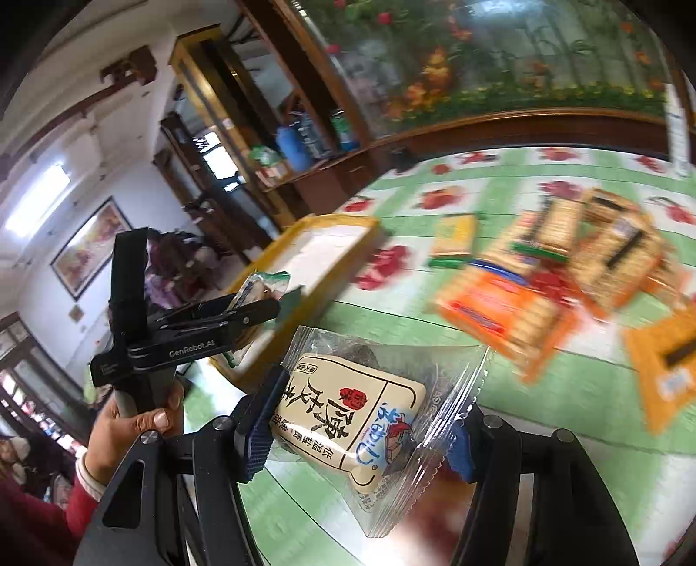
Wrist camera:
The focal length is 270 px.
(1) What depth would a depth sensor at the camera report for the cream label near (x=348, y=413)? Round it. Reply in plain English.
Solution: The camera depth at the cream label near (x=348, y=413) is 0.1m.
(2) Compute the depth of the yellow box near (x=348, y=222) in camera coordinates. Round it. Reply in plain English.
Solution: Seen from the camera, the yellow box near (x=348, y=222) lies at a depth of 0.4m.
(3) Which would the camera see as farther away: the spot at (x=254, y=231) or the spot at (x=215, y=153)? Reply in plain English.
Solution: Comparing the spot at (x=215, y=153) and the spot at (x=254, y=231), the more distant object is the spot at (x=215, y=153).
